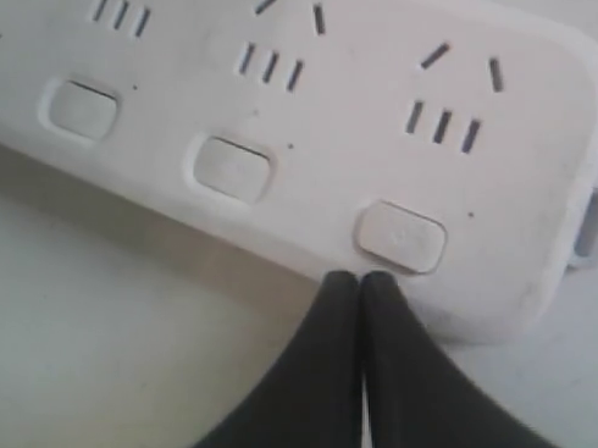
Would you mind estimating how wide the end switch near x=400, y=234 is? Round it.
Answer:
~1 cm
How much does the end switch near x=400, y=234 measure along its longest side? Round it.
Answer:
~2 cm
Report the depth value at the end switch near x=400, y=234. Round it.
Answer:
~12 cm
